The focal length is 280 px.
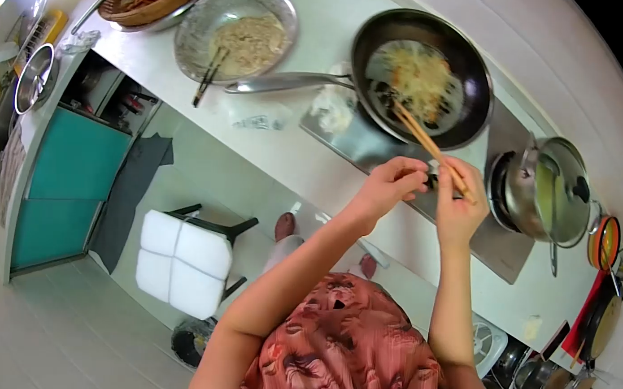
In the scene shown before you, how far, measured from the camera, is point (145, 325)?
126.3 cm

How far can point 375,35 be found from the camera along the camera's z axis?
1.634ft

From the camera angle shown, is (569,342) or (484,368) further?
(484,368)

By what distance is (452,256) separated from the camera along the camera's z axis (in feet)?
1.090

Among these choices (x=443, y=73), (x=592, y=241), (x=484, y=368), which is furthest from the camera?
(x=484, y=368)

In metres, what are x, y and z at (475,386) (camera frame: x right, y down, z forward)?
(0.212, 0.255, 0.249)

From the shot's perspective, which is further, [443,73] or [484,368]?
[484,368]

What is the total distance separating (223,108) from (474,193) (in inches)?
20.51

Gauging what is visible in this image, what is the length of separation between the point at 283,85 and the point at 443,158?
0.291 meters

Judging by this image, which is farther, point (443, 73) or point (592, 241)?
point (592, 241)

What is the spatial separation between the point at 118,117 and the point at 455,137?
151.2 centimetres

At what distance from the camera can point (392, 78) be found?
0.520 metres

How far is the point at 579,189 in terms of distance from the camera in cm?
35.5

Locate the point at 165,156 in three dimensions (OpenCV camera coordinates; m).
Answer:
(-0.773, -0.200, 1.303)

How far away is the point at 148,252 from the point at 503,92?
1.227 meters

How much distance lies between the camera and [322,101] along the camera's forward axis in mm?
561

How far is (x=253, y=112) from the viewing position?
0.574m

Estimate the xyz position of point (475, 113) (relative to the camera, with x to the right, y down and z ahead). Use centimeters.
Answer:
(35.0, -17.8, 50.1)

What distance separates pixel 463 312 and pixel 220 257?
0.714 meters

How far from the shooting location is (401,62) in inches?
20.43

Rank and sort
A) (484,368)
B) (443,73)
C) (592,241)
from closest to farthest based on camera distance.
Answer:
(443,73) → (592,241) → (484,368)

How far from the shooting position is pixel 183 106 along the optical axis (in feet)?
1.915

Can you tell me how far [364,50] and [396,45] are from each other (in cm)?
9.9
